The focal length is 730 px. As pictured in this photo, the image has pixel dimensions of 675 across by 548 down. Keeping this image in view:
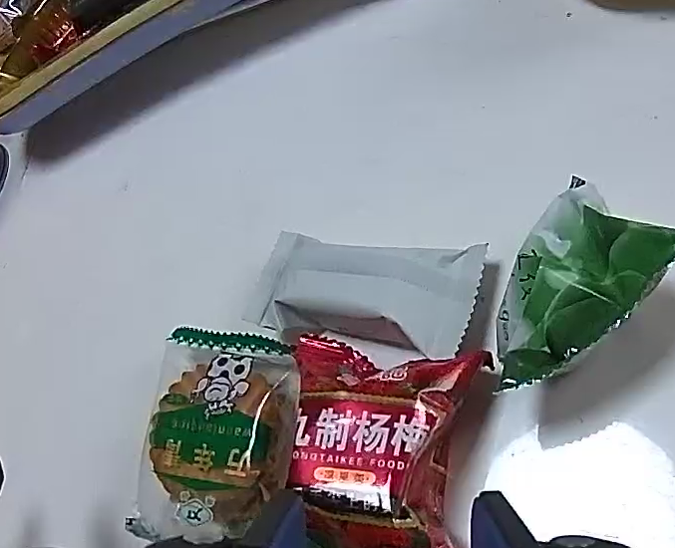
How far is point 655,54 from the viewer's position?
0.811ft

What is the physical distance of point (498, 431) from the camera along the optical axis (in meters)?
0.21

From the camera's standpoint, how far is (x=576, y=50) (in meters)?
0.26

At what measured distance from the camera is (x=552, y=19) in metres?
0.28

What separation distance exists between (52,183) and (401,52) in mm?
203

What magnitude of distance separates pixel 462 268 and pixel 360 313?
0.03m

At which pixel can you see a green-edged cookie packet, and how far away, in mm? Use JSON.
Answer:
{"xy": [219, 436], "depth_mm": 231}

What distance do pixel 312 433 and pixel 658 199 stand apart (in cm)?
13.1

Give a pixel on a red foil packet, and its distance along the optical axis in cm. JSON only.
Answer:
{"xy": [379, 471], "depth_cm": 18.8}

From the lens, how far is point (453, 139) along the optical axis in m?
0.27

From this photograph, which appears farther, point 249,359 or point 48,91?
point 48,91

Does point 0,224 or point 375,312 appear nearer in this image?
point 375,312

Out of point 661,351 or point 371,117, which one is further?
point 371,117

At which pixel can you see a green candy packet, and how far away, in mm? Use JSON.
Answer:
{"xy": [583, 281], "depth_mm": 191}

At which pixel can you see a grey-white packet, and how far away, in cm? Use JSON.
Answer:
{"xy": [374, 281], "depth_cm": 23.0}

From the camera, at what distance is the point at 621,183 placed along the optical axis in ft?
0.76

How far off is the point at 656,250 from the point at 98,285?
24.2 centimetres

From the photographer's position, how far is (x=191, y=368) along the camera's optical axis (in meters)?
0.25

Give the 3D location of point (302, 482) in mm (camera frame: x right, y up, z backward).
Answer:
(-10, -56, -194)

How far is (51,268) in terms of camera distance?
0.35 meters

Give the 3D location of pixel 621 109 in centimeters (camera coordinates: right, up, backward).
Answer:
(9.9, 5.9, -24.4)
